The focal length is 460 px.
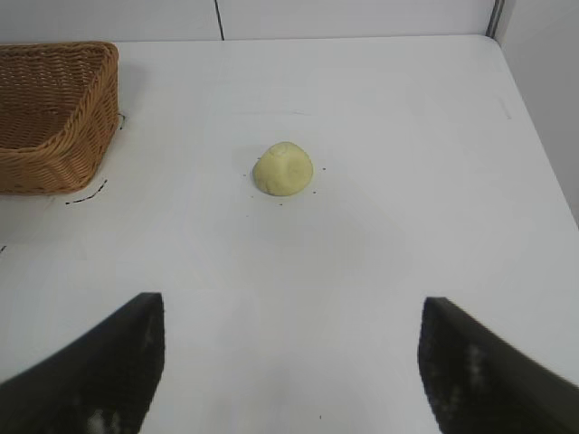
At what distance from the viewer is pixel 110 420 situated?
0.089 metres

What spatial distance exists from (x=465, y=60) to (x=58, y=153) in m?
0.528

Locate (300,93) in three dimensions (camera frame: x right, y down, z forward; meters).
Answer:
(0.011, -0.148, 0.607)

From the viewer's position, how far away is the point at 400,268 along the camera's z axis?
41.7 centimetres

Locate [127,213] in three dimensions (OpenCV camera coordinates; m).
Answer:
(-0.170, 0.007, 0.478)

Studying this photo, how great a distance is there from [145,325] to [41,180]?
42.4cm

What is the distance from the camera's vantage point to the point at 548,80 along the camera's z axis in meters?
0.630

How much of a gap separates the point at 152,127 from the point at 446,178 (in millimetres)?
350

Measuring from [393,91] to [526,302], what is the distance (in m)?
0.319

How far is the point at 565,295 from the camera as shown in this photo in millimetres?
393

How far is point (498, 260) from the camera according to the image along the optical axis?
1.377 feet

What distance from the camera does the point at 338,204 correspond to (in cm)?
47.4

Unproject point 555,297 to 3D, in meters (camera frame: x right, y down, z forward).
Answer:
(0.220, 0.076, 0.392)

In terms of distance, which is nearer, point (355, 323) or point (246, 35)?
point (355, 323)

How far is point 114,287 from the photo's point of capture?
1.367 feet

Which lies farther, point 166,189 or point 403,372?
point 166,189

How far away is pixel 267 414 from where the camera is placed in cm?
33.6

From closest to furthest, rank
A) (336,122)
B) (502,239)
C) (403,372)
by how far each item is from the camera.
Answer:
(403,372)
(502,239)
(336,122)

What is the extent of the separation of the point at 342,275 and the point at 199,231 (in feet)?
0.483

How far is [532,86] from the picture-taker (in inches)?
25.65

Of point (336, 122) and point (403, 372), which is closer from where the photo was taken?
point (403, 372)

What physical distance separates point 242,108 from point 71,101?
20.7 cm

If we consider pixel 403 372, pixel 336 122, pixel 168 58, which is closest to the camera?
pixel 403 372
